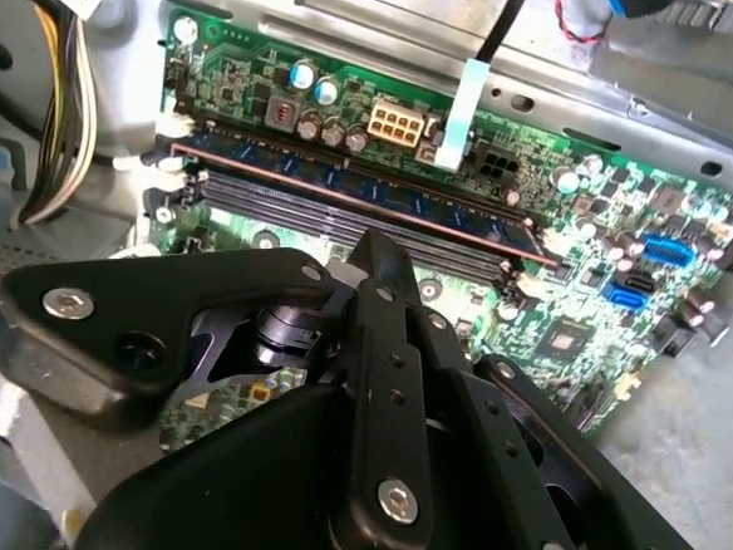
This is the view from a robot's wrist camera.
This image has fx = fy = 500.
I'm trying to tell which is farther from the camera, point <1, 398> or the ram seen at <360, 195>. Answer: The ram seen at <360, 195>
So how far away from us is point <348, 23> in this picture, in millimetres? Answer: 180 millimetres
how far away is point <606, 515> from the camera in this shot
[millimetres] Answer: 85 millimetres
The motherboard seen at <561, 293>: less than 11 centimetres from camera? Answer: No
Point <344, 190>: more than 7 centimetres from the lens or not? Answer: Yes
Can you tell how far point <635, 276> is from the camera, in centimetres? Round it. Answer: 21 centimetres
